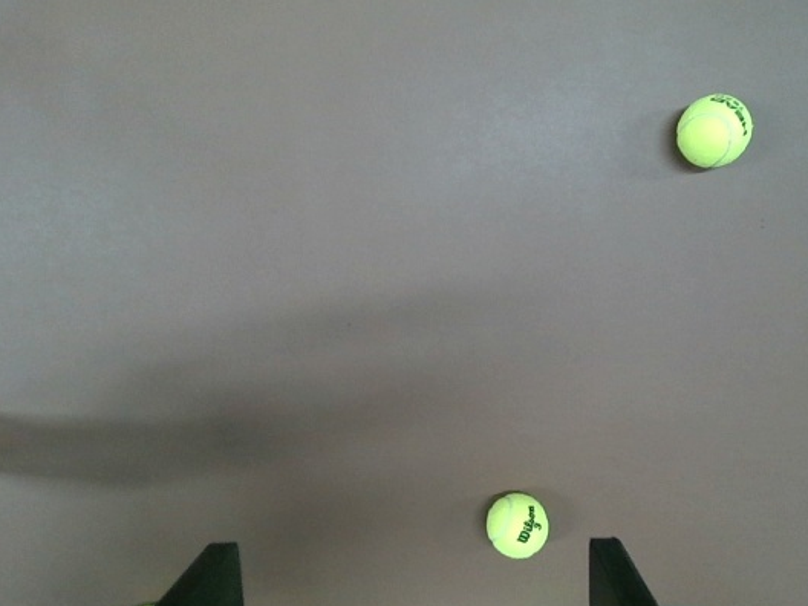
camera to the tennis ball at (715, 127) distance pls I'd estimate 54.6 cm.
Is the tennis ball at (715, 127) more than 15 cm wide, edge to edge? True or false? false
